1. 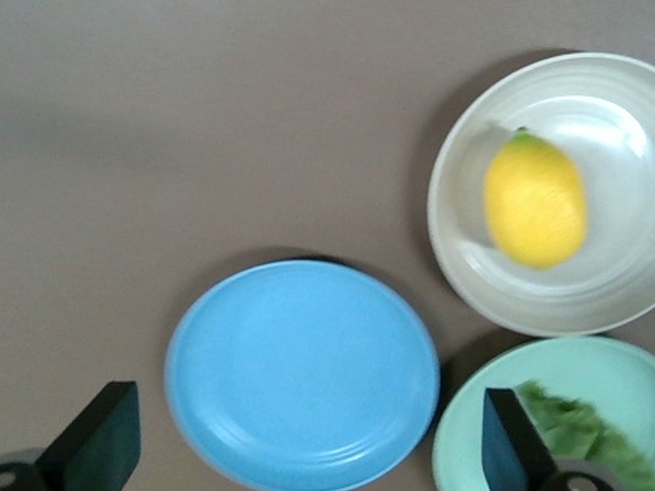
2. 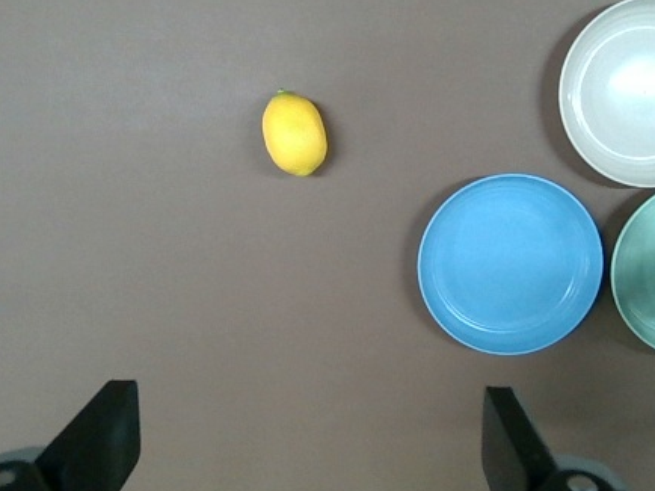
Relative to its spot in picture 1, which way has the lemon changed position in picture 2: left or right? left
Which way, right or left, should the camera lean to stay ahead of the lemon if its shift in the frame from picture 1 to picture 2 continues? left
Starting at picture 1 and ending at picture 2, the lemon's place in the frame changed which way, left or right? left
